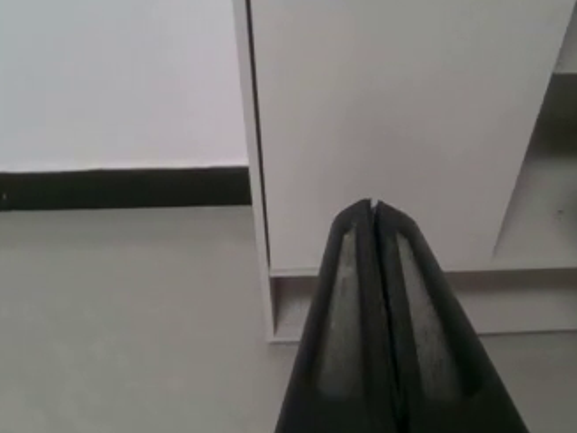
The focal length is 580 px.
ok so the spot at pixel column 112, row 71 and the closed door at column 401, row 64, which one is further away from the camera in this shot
The spot at pixel column 112, row 71
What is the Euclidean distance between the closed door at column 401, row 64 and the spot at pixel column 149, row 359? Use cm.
42.2 cm
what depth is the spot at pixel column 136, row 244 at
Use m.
0.738 m
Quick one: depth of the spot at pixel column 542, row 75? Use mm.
415 mm
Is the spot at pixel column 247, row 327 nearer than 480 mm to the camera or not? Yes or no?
No
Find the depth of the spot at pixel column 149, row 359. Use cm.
63.5 cm
